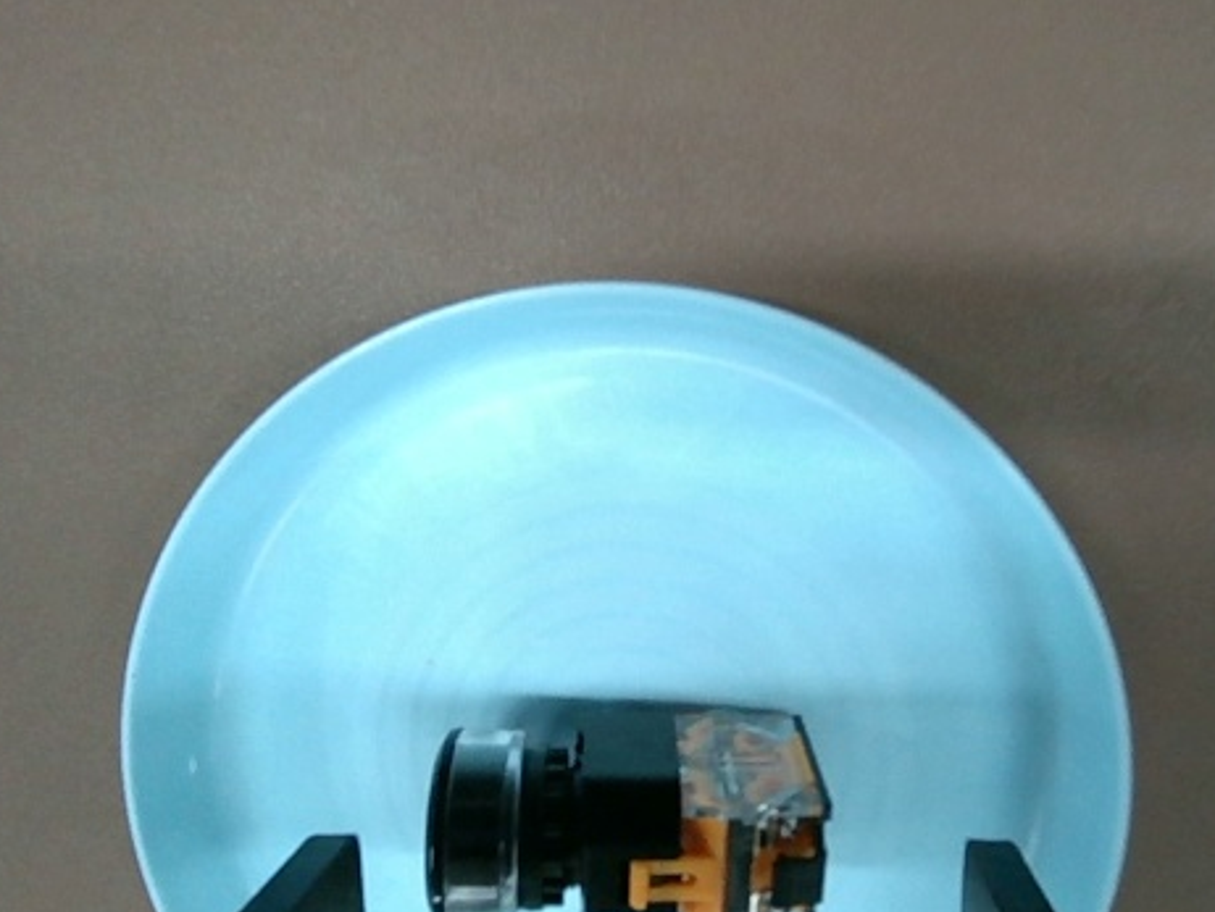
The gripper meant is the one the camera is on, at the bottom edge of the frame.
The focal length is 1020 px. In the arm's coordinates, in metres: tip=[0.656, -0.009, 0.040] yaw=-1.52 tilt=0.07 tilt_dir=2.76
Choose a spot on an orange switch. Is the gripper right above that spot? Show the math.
Orange switch: pixel (643, 823)
Where the gripper would land: (665, 880)
Gap right in the picture ≈ -0.004 m
Gap up in the picture ≈ 0.009 m
Picture right, in the arm's axes = (cos(yaw), sin(yaw)) = (cos(-1.52), sin(-1.52)) = (0.051, -0.999)
Picture up, in the arm's axes = (-sin(yaw), cos(yaw)) = (0.999, 0.051)
Move = gap right · picture right + gap up · picture up = -0.004 · (0.051, -0.999) + 0.009 · (0.999, 0.051) = (0.009, 0.004) m
New position = tip + move = (0.656, -0.009) + (0.009, 0.004) = (0.665, -0.005) m
Distance to move = √(0.009² + 0.004²) = 0.010 m
Lined up (within 0.02 m)? 0.010 < 0.02, so yes
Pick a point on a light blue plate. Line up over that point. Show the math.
Light blue plate: pixel (616, 503)
Where the gripper would land: (665, 880)
Gap right in the picture ≈ -0.010 m
Gap up in the picture ≈ 0.059 m
Picture right, in the arm's axes = (cos(yaw), sin(yaw)) = (cos(-1.52), sin(-1.52)) = (0.051, -0.999)
Picture up, in the arm's axes = (-sin(yaw), cos(yaw)) = (0.999, 0.051)
Move = gap right · picture right + gap up · picture up = -0.010 · (0.051, -0.999) + 0.059 · (0.999, 0.051) = (0.058, 0.013) m
New position = tip + move = (0.656, -0.009) + (0.058, 0.013) = (0.714, 0.004) m
Distance to move = √(0.058² + 0.013²) = 0.059 m
Already lined up (within 0.02 m)? 0.059 ≥ 0.02, so no
